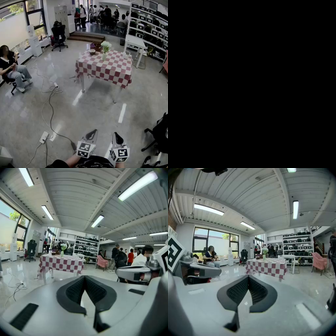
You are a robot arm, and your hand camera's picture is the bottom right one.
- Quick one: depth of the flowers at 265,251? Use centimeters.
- About 105.4 centimeters.
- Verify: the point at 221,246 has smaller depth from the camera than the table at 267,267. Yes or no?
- No.
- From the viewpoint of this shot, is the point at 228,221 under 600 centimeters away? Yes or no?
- Yes.
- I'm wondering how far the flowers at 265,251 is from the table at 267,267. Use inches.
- About 13.3 inches.
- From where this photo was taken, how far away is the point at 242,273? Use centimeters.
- About 214.6 centimeters.
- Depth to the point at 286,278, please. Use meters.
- About 1.548 meters.
